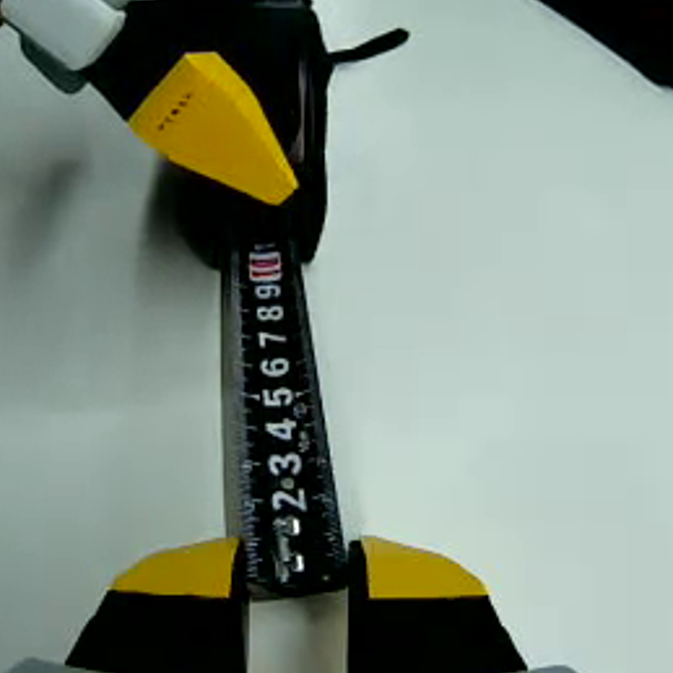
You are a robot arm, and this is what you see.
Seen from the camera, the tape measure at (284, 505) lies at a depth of 11.6 cm.
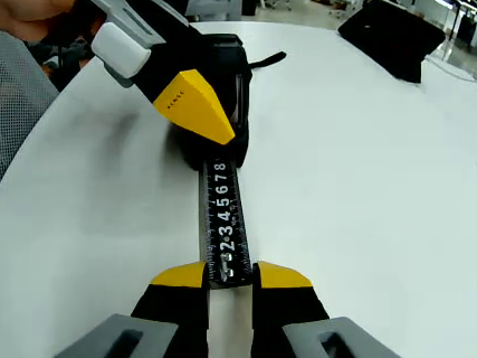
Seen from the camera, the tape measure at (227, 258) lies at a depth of 11.2 cm.
